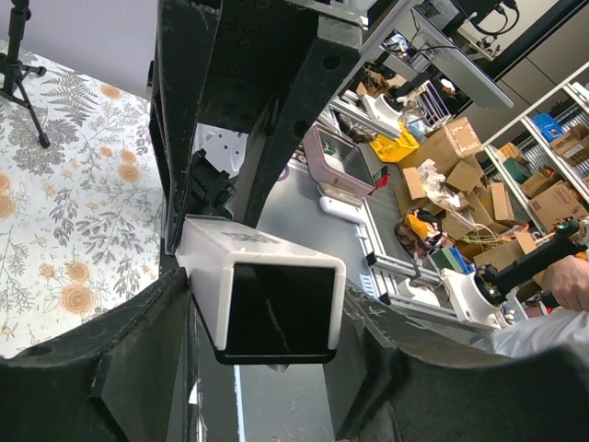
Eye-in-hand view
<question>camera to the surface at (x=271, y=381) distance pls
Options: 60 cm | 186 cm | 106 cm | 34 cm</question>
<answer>60 cm</answer>
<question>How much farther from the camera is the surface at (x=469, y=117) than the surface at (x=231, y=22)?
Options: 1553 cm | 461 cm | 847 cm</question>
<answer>461 cm</answer>
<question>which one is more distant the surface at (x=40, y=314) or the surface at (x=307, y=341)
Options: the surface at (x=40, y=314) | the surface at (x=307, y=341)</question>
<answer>the surface at (x=40, y=314)</answer>
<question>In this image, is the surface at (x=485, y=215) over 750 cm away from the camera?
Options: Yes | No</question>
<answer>No</answer>
